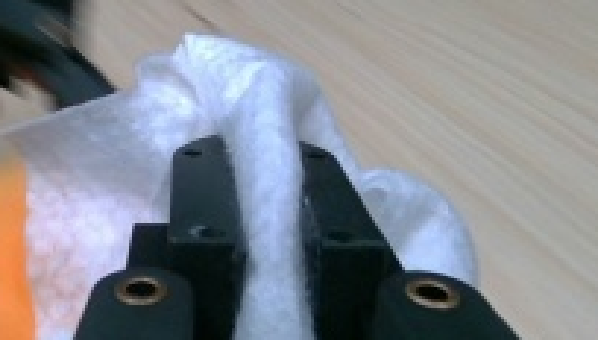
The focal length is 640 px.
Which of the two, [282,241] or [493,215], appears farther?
[493,215]

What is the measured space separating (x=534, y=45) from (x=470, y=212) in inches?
5.63

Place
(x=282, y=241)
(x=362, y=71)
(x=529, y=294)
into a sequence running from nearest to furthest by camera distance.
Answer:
(x=282, y=241) → (x=529, y=294) → (x=362, y=71)

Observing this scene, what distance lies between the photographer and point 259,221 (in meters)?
0.089

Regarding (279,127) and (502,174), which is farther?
(502,174)

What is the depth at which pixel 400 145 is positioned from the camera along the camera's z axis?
12.06 inches

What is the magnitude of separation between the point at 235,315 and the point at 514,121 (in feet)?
0.877

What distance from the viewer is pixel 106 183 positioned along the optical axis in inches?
4.43

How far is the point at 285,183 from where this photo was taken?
0.093 m

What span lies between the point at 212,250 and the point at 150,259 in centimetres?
1.2

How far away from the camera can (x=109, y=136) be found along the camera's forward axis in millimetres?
116

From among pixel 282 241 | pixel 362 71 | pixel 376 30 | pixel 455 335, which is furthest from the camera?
pixel 376 30

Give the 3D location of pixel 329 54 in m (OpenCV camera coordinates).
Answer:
(0.016, -0.066, 0.366)

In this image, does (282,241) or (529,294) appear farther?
(529,294)

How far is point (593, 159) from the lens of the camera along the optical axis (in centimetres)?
30.2

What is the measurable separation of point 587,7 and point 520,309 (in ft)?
0.789

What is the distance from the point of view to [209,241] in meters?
0.074

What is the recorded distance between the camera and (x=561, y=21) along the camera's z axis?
394mm

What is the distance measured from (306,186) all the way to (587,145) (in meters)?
0.250

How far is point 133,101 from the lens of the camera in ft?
0.397

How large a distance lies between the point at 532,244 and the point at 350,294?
0.201 m

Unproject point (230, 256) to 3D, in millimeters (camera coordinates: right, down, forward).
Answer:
(-8, 10, 75)

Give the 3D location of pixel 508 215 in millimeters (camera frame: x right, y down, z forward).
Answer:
(82, 18, 275)
